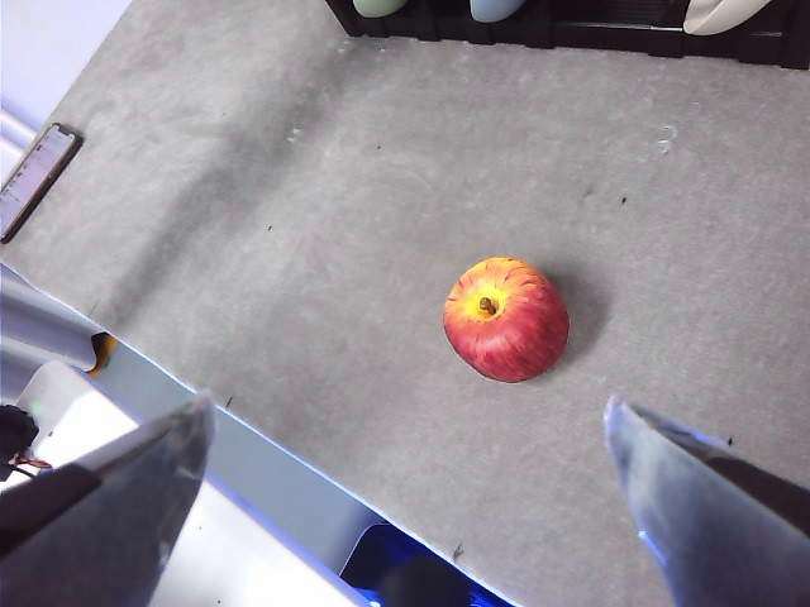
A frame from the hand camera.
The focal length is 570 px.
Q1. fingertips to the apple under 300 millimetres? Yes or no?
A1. yes

